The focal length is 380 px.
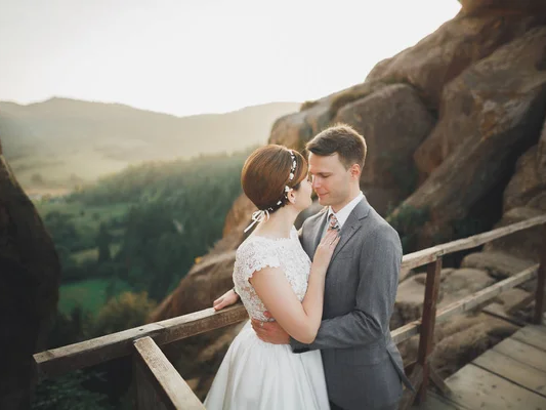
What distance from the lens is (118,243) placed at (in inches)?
1218

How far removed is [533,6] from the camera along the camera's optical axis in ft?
30.7

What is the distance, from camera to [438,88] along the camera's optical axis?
10.8 m

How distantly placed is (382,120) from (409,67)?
206 cm

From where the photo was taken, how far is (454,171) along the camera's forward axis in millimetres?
8393

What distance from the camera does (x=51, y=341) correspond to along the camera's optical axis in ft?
41.3

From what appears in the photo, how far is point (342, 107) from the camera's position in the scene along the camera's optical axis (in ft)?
38.3

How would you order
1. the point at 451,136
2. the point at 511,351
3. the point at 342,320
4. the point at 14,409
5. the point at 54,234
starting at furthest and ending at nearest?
the point at 54,234, the point at 451,136, the point at 14,409, the point at 511,351, the point at 342,320

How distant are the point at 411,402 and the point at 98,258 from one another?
28.9 m

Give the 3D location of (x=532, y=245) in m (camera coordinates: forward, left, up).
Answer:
(6.66, -4.68, -0.73)

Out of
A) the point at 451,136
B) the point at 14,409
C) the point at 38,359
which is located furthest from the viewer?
the point at 451,136

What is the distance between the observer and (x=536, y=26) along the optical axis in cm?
917

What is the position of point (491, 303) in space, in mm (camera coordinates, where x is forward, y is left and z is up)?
(5057, -2979, -1349)

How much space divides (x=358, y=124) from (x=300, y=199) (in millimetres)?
9719

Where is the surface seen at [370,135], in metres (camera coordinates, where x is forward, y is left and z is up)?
(10.84, -2.82, 2.01)

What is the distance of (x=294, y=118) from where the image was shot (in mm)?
12781

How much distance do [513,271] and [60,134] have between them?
4640 cm

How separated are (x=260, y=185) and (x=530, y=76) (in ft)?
29.5

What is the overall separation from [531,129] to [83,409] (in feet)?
36.5

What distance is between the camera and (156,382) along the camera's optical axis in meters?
1.26

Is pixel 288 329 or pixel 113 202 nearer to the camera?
pixel 288 329

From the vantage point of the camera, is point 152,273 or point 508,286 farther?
point 152,273
